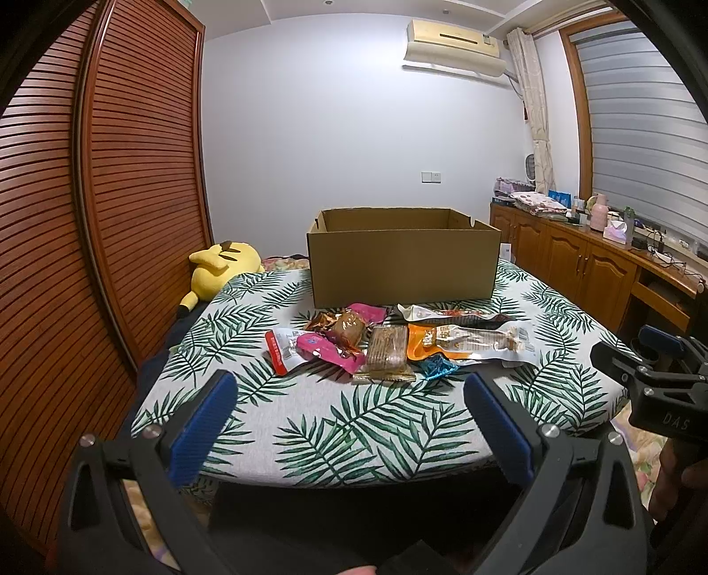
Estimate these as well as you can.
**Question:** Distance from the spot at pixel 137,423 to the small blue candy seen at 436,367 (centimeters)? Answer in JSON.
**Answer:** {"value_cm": 33.8}

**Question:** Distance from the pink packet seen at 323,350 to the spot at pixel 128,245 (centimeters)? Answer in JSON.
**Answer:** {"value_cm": 73.6}

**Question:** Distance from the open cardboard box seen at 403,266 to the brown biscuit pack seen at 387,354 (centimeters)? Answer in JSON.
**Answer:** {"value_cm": 16.3}

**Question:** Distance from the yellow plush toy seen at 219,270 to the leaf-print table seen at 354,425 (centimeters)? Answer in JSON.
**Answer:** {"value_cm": 91.8}

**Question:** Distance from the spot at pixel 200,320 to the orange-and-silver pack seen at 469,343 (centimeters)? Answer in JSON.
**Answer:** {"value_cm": 40.8}

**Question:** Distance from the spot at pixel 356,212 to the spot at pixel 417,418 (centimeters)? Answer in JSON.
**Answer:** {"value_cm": 47.6}

